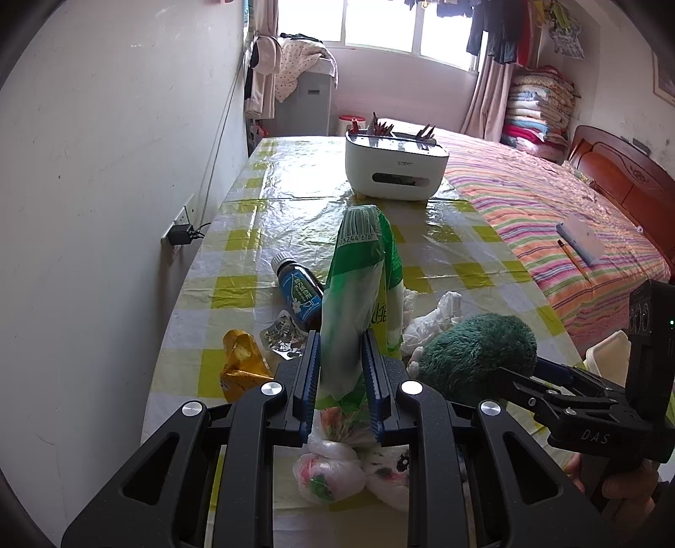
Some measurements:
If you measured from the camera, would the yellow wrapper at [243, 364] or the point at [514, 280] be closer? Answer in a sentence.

Of the yellow wrapper at [243, 364] and the point at [514, 280], nearest the camera position is the yellow wrapper at [243, 364].

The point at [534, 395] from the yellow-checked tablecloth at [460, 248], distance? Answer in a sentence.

The point at [534, 395] and the yellow-checked tablecloth at [460, 248] are 33.6 centimetres apart.

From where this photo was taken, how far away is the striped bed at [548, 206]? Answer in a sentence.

The striped bed at [548, 206] has a depth from the camera of 63.1 centimetres.

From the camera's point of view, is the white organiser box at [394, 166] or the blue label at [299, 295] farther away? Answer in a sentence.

Comparing how far the blue label at [299, 295] and the white organiser box at [394, 166] are from the camera, the farther is the white organiser box.

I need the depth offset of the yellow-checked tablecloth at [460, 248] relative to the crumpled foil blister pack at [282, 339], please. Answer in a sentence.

The distance from the camera to the yellow-checked tablecloth at [460, 248] exceeds that to the crumpled foil blister pack at [282, 339] by 15.3 centimetres.

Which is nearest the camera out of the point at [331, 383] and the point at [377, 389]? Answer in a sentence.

Between the point at [331, 383] and the point at [377, 389], the lens is nearest to the point at [377, 389].

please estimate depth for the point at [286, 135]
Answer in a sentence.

The point at [286, 135] appears at a camera distance of 182.0 centimetres.

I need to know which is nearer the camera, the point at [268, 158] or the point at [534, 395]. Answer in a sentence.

Between the point at [534, 395] and the point at [268, 158], the nearer to the camera turns out to be the point at [534, 395].

